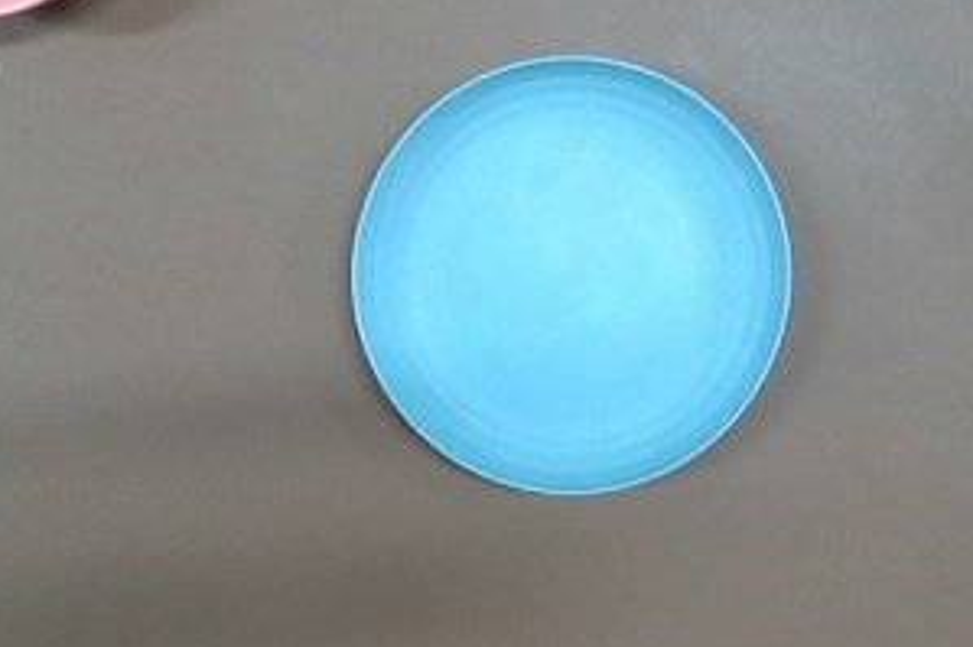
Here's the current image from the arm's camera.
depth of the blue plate It's roughly 23.4 inches from the lens.
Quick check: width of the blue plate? I'd put it at 8.0 inches.
